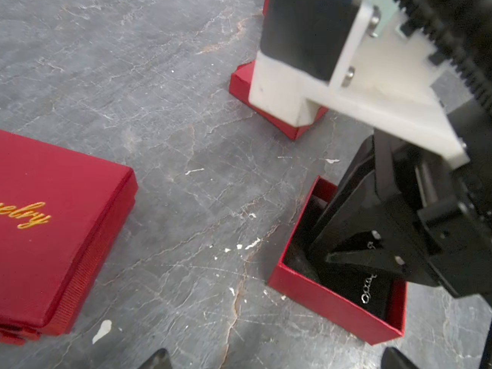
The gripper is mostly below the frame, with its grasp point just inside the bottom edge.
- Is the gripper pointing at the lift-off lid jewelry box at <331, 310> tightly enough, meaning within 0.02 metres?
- No.
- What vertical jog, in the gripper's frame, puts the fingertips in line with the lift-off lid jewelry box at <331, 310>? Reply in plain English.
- It's 0.038 metres down in the gripper's frame.
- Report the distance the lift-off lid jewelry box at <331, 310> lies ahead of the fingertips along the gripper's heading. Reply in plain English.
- 0.057 metres or so.
